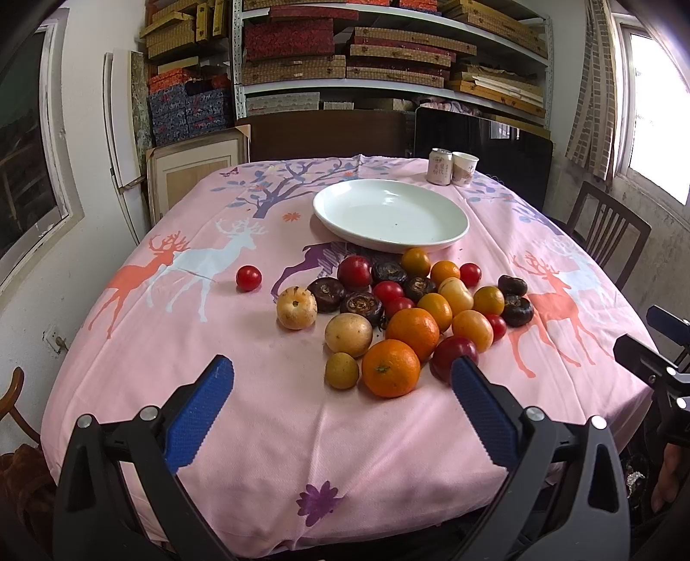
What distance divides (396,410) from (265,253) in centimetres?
27.2

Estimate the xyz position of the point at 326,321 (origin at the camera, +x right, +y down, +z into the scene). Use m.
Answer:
(-0.015, 0.037, 0.267)

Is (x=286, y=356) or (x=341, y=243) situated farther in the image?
(x=341, y=243)

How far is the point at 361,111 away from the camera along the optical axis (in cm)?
116.4

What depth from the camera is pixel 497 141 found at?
114.8cm

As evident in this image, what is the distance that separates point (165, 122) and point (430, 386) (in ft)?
5.89

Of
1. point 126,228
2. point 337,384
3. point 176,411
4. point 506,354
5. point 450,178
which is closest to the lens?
point 176,411

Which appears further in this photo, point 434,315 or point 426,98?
point 426,98

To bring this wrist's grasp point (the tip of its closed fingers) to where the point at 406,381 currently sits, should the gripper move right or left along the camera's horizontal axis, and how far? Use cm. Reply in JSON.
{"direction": "right", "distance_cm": 4.9}

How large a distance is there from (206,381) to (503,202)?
661 mm

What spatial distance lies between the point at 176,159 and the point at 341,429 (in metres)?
1.54

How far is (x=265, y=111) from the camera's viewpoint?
1163 millimetres

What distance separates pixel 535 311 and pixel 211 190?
2.290 feet

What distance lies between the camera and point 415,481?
13.6cm

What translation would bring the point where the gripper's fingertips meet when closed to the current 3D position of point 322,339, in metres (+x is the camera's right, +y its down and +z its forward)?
(-0.018, 0.018, 0.117)

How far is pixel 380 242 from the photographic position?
1.061 ft

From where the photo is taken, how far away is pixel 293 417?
0.596ft

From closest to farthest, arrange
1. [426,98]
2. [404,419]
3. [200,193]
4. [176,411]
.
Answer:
[176,411] < [404,419] < [200,193] < [426,98]

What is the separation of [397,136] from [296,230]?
1.15 m

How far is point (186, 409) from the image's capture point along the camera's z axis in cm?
6.8

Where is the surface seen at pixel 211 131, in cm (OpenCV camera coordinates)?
(-74.5, -87.5, 120.3)

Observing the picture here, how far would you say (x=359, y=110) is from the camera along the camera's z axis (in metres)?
1.16

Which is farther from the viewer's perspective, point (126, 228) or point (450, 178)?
point (126, 228)

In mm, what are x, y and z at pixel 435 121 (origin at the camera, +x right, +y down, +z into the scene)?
(483, -832, 1115)

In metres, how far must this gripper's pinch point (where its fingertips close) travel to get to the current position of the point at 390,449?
0.09

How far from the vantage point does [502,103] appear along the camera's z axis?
3.524 feet

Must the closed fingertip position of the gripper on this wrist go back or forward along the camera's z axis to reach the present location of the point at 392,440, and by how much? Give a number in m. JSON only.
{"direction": "forward", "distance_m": 0.029}
